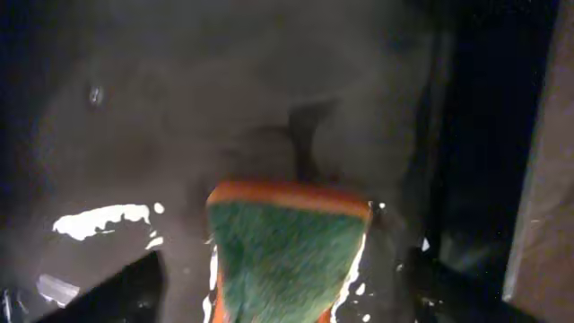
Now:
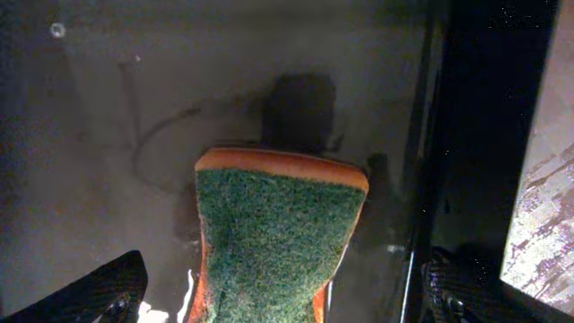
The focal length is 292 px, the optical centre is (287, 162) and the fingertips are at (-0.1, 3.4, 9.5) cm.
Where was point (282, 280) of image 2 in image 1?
[291, 306]
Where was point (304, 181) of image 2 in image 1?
[308, 212]
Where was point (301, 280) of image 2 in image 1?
[308, 306]
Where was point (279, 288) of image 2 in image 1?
[288, 313]
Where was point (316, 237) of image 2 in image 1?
[321, 265]
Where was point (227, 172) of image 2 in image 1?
[236, 206]
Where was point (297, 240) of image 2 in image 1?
[303, 268]
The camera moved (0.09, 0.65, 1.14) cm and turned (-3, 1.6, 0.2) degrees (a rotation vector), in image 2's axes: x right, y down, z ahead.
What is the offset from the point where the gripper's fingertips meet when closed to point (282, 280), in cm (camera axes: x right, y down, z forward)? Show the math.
Match in image 1: (291, 306)
Lens distortion: small
With the camera's turn undone = (291, 306) rotated by (3, -1.6, -0.2) degrees = (283, 287)
Disparity in y = 287 - 280 = 7 px, too small to triangulate
Depth ~ 9.3 cm
Right of the camera = (x - centre x) * depth / focal length = (282 - 287) * 9.3 / 292 = -0.2 cm
Down from the camera = (y - centre y) * depth / focal length = (280 - 162) * 9.3 / 292 = 3.8 cm
From the fingertips = (right, down, depth) - fingertips = (-0.2, 3.8, 9.3) - (-0.1, 3.4, 9.5) = (-0.1, 0.4, -0.2) cm
Would closing now pinch that exact spot? yes
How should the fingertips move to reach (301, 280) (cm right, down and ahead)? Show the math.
Match in image 1: (308, 306)
Lens distortion: small
With the camera's turn undone = (308, 306) rotated by (3, -1.6, -0.2) degrees = (300, 287)
Disparity in y = 287 - 280 = 7 px, too small to triangulate
Depth ~ 9.4 cm
Right of the camera = (x - centre x) * depth / focal length = (301 - 287) * 9.4 / 292 = 0.5 cm
Down from the camera = (y - centre y) * depth / focal length = (280 - 162) * 9.4 / 292 = 3.8 cm
From the fingertips = (right, down, depth) - fingertips = (0.5, 3.8, 9.4) - (-0.1, 3.4, 9.5) = (0.6, 0.4, -0.1) cm
Would closing now pinch that exact spot? yes
